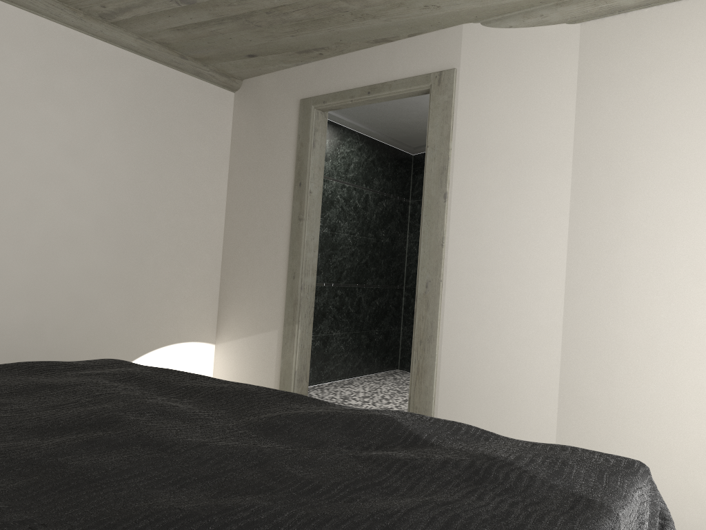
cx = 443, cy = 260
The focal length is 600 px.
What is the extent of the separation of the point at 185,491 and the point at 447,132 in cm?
292

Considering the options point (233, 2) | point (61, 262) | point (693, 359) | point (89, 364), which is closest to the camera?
point (89, 364)

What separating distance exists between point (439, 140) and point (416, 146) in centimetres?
382

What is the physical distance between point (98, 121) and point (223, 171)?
1119 mm

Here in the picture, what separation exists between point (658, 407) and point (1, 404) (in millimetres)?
2659

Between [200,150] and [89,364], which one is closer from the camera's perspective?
[89,364]

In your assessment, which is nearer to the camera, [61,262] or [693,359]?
[693,359]

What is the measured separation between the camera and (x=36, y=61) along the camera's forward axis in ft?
12.5

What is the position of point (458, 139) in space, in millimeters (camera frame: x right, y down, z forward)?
(92, -740, 3696)

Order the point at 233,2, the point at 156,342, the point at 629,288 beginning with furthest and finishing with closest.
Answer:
the point at 156,342 → the point at 233,2 → the point at 629,288

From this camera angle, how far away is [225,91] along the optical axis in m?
5.12

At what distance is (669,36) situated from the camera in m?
3.07

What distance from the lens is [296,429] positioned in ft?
5.21

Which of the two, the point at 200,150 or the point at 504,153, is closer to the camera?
the point at 504,153

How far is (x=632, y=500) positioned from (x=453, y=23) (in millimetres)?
3149

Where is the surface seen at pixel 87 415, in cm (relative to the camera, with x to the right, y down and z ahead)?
(-92, 40, 155)

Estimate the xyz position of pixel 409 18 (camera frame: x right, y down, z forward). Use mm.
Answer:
(-204, -1485, 3696)

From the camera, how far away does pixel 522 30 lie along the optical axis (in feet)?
11.6

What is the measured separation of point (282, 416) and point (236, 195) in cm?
381

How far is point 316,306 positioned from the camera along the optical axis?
6.30 meters

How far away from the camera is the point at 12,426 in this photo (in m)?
1.45

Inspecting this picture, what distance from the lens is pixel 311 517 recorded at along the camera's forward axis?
1002 millimetres

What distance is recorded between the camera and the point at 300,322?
4.49m
